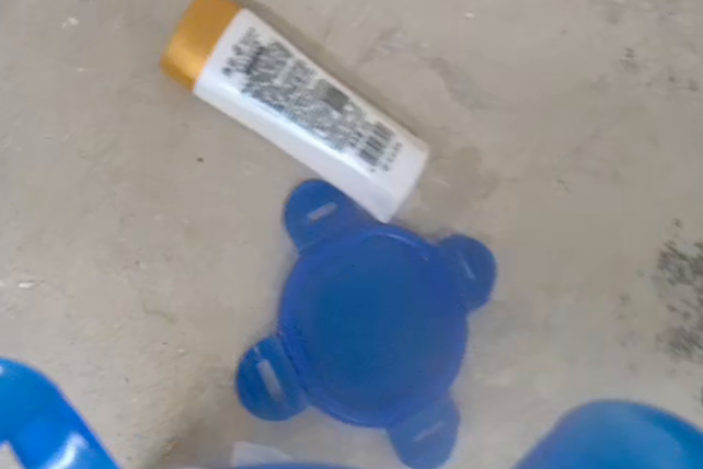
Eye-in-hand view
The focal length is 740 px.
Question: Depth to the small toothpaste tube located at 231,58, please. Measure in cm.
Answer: around 31.1 centimeters

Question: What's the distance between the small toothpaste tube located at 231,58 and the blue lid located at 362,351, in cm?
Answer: around 12.9 centimeters

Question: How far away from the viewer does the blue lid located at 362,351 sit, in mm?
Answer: around 327 millimeters

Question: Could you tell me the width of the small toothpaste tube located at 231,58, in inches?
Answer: around 1.4 inches

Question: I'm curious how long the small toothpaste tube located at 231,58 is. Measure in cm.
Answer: around 11.8 centimeters

